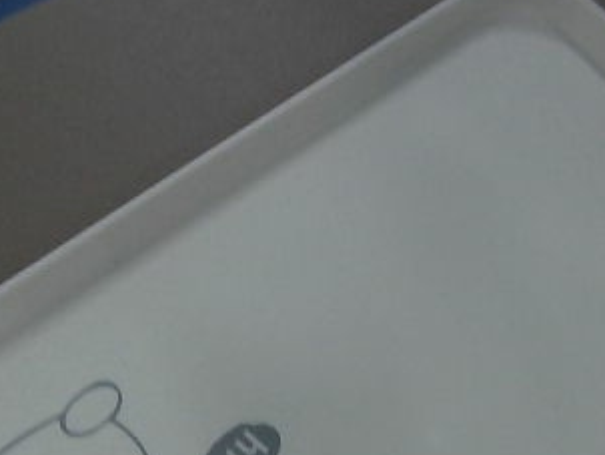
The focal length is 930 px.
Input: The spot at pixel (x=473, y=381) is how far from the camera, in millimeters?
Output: around 316 millimeters
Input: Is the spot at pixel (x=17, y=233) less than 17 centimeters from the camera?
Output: no
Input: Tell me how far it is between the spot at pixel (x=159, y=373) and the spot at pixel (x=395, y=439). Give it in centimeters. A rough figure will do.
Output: around 8 centimeters
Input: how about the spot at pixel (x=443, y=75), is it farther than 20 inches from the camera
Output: no
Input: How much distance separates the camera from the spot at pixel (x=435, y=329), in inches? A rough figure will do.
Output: around 13 inches
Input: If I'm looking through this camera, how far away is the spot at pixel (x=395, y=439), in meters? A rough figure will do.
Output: around 0.30 meters
